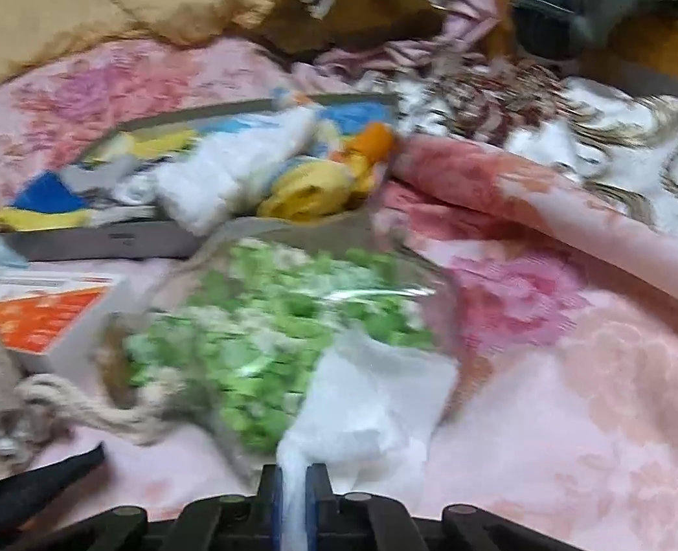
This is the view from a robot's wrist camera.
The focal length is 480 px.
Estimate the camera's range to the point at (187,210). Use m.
Approx. 0.284 m

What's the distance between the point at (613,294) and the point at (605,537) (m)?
Approx. 0.121 m

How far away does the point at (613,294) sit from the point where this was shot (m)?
Approx. 0.214 m

